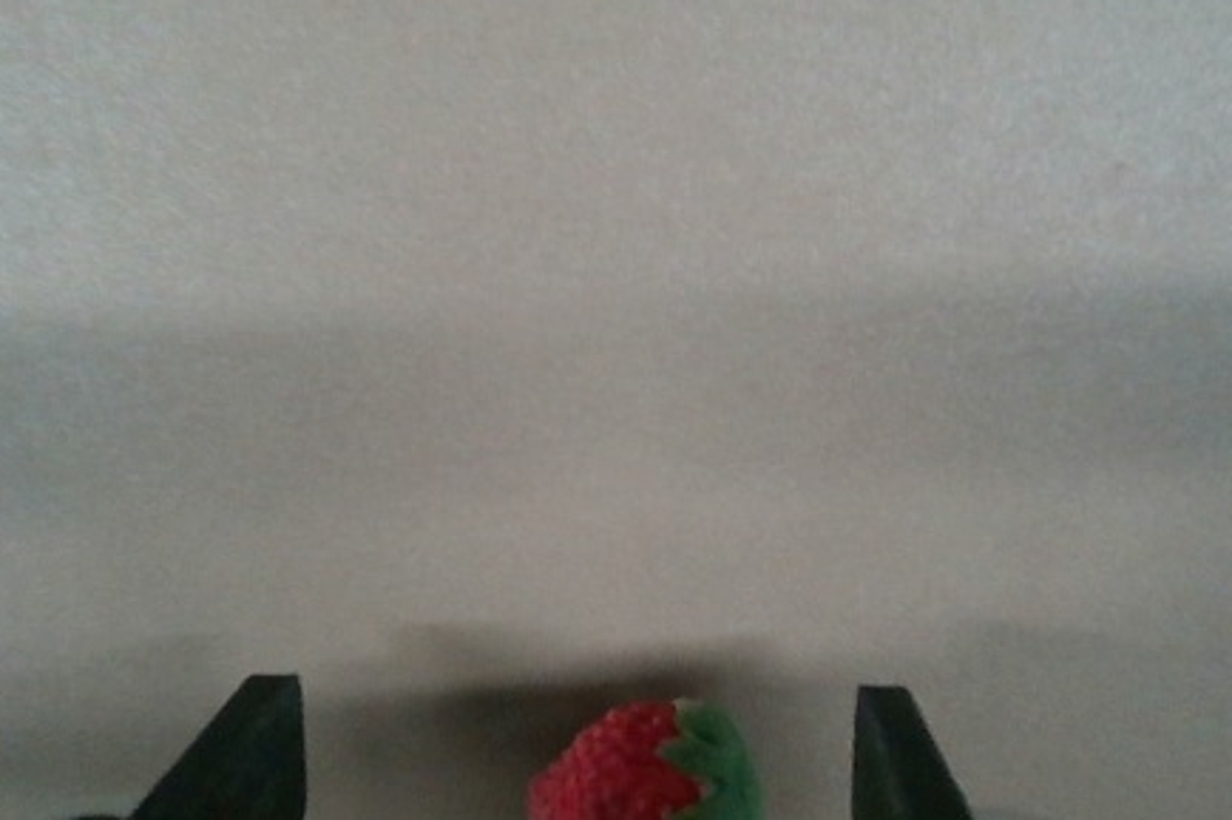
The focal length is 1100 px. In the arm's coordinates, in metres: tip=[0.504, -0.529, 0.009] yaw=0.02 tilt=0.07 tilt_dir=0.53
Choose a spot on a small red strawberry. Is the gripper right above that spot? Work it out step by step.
Small red strawberry: pixel (648, 801)
Where the gripper would land: (578, 759)
Error right in the picture: about 0.010 m
Error up in the picture: about -0.001 m
Picture right, in the arm's axes = (cos(yaw), sin(yaw)) = (cos(0.02), sin(0.02)) = (1.000, 0.020)
Picture up, in the arm's axes = (-sin(yaw), cos(yaw)) = (-0.020, 1.000)
Move = error right * picture right + error up * picture up = 0.010 * (1.000, 0.020) + (-0.001) * (-0.020, 1.000) = (0.010, -0.001) m
Target = tip + move = (0.504, -0.529) + (0.010, -0.001) = (0.514, -0.530) m
Length of the move = sqrt(0.010^2 + (-0.001)^2) = 0.010 m
Lined up (within 0.02 m)? 0.010 < 0.02, so yes
